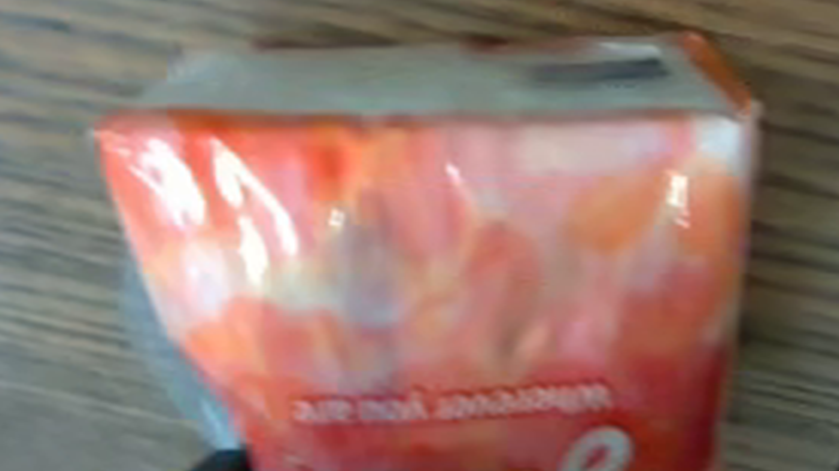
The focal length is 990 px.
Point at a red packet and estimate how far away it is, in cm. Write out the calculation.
Position in the image: (439, 220)
Endpoints: (189, 361), (728, 361)
Size in the image = 728 - 189 = 539 px
Real size ≈ 4.5 cm
Depth = focal length × real size / size in the image = 990 × 4.5 / 539 = 8.3 cm
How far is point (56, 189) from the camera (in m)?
0.113
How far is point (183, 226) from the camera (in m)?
0.078
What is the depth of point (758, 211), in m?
0.104
